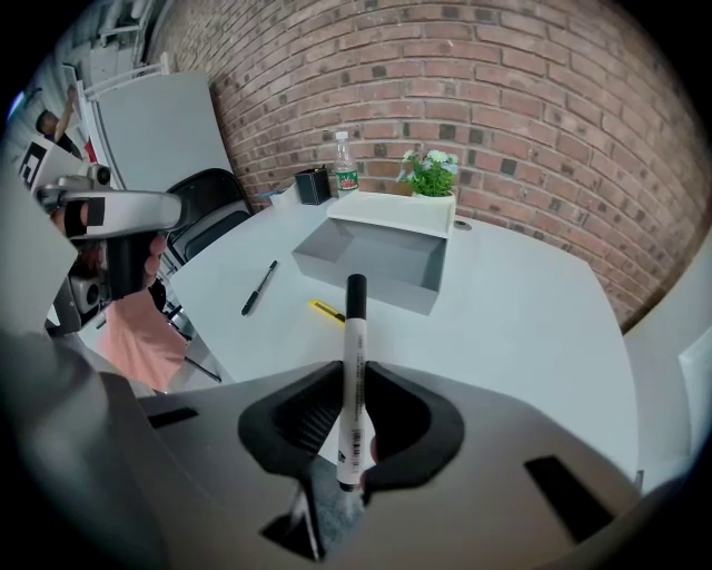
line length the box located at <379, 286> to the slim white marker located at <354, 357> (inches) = 5.2
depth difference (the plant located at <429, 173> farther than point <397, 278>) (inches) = 2.1
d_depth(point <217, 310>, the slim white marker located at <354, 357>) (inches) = 6.3
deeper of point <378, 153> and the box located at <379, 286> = point <378, 153>
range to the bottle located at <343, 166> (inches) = 16.9
